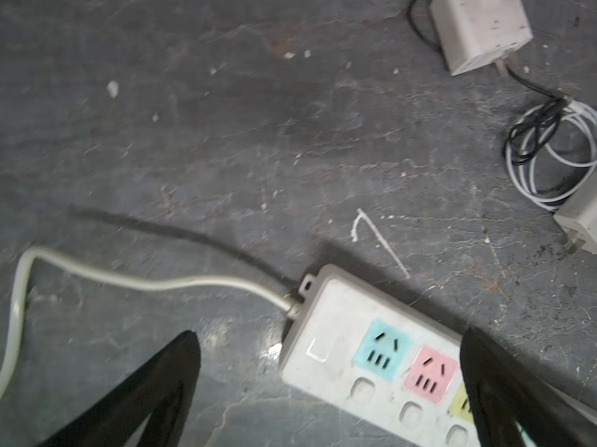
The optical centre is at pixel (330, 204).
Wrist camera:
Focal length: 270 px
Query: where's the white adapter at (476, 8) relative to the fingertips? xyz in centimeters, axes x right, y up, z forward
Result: (10.6, 17.7, 10.1)
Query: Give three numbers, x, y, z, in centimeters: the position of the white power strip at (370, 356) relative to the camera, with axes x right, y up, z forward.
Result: (2.8, -10.9, 19.4)
